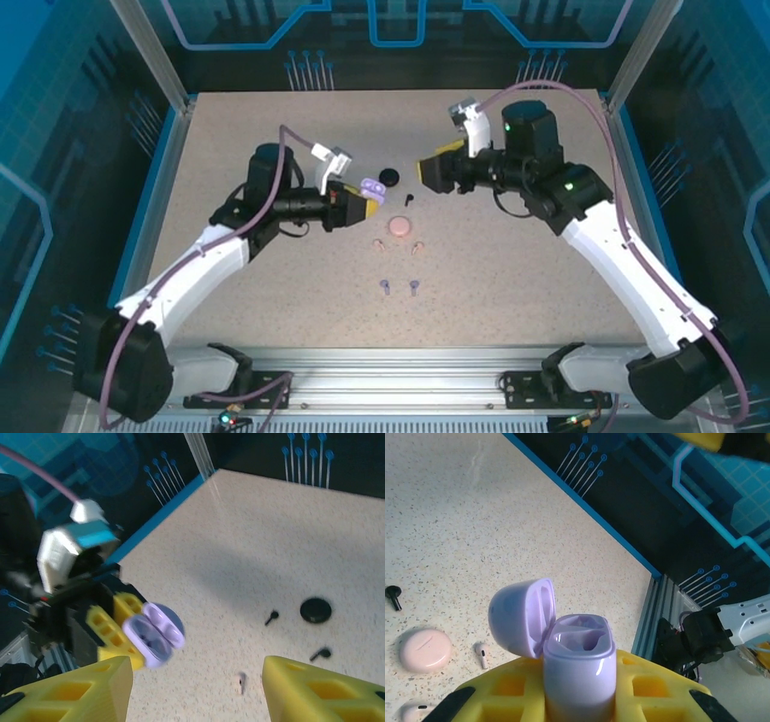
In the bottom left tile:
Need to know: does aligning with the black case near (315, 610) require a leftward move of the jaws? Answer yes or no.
No.
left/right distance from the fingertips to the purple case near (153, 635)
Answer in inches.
1.4 inches left.
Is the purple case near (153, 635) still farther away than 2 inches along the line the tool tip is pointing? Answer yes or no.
Yes.
